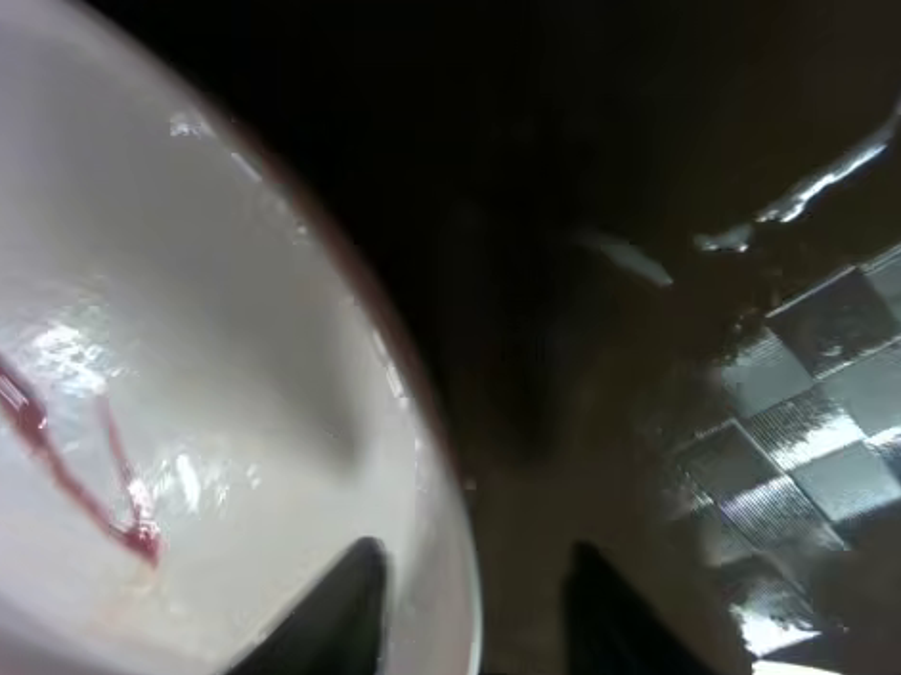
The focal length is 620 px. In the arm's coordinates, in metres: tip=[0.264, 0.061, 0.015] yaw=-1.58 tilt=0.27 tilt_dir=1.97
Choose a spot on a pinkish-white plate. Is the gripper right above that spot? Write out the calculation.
Pinkish-white plate: at (87, 228)
Spot straight below the gripper: (500, 473)
Error right in the image ≈ -0.066 m
Error up in the image ≈ 0.043 m
Image right, in the arm's axes = (cos(yaw), sin(yaw)) = (cos(-1.58), sin(-1.58)) = (-0.009, -1.000)
Image up, in the arm's axes = (-sin(yaw), cos(yaw)) = (1.000, -0.009)
Move = error right × image right + error up × image up = -0.066 × (-0.009, -1.000) + 0.043 × (1.000, -0.009) = (0.044, 0.066) m
New position = tip + move = (0.264, 0.061) + (0.044, 0.066) = (0.308, 0.127) m
Length of the move = √(0.044² + 0.066²) = 0.079 m
Lined up (within 0.02 m)? 0.079 ≥ 0.02, so no
